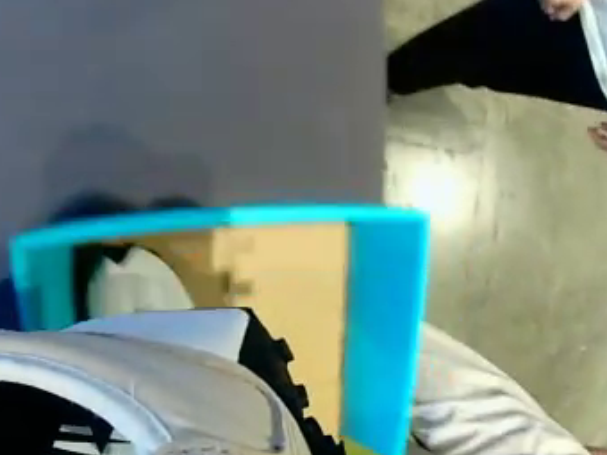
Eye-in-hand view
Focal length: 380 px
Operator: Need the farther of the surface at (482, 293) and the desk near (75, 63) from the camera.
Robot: That's the surface at (482, 293).
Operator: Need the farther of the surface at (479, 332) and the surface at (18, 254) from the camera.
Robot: That's the surface at (479, 332).
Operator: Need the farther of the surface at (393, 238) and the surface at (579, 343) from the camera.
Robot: That's the surface at (579, 343).
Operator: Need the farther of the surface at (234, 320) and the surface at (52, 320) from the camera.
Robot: That's the surface at (52, 320).
